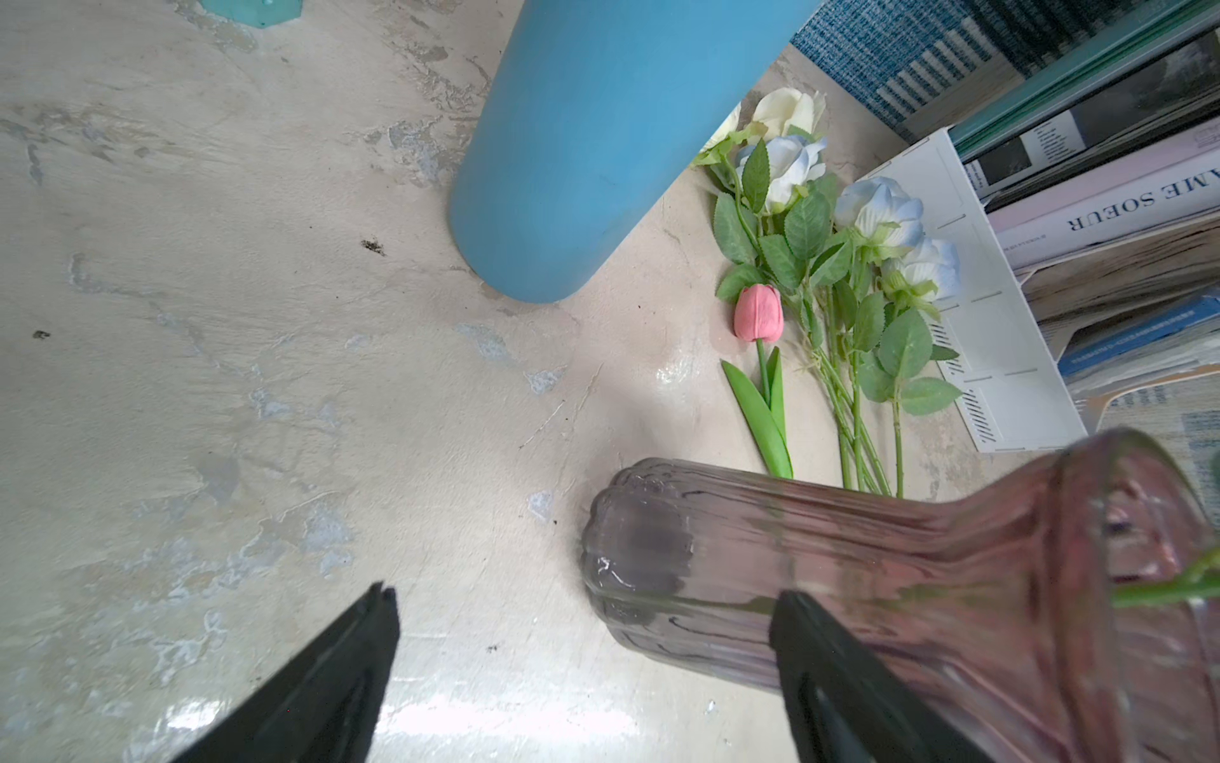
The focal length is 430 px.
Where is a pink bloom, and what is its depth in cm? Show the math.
Location: (760, 308)
Edges: (759, 284), (759, 338)
Span in the image = 338 - 284 = 54 px
Physical span: about 3.9 cm
Distance from the camera = focal length * physical span / span in the image = 430 * 3.9 / 54 = 31.1 cm
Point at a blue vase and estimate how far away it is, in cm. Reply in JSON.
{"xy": [620, 83], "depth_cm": 13.4}
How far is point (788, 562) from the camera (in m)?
0.149
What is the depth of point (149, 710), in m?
0.164
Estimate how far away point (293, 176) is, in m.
0.227
